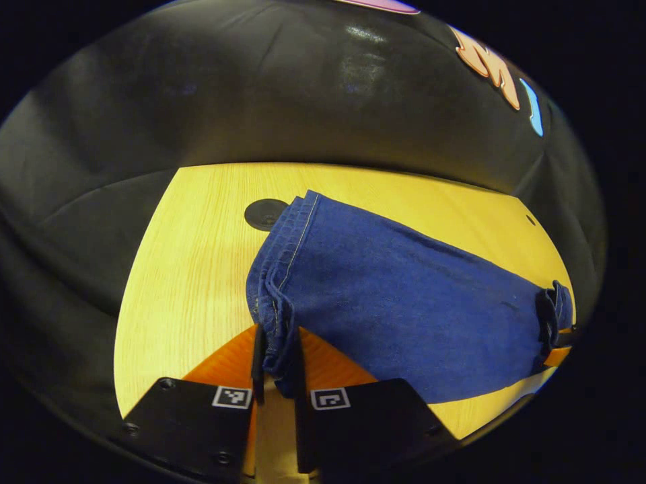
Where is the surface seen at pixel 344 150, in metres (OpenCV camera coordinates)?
(0.039, -0.159, 0.307)

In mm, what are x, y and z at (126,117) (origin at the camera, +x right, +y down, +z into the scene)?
(-231, -184, 135)

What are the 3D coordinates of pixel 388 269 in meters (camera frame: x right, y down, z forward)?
(0.064, 0.030, 0.198)

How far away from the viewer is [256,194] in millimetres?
249

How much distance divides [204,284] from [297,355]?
0.110m

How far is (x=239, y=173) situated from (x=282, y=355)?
264 mm

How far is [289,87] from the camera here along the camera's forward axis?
0.636 ft

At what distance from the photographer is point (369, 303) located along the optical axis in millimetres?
169

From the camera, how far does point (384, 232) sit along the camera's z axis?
0.233 meters

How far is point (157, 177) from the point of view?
0.774 ft

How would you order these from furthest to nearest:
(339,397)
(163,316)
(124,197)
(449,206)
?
(449,206) > (124,197) > (163,316) > (339,397)

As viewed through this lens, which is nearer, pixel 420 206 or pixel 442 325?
pixel 442 325

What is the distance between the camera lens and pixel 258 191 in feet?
0.830

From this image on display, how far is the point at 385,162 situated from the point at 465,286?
0.846ft

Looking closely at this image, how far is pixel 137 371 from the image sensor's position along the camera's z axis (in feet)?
0.289

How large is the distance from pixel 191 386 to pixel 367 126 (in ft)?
1.157

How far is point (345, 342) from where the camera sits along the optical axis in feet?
0.468

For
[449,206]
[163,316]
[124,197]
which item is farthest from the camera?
[449,206]

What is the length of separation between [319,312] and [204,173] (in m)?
0.262

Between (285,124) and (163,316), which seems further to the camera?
(285,124)

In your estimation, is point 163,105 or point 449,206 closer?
point 163,105

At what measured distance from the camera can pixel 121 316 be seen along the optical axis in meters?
0.115

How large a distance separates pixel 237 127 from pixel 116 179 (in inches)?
8.45
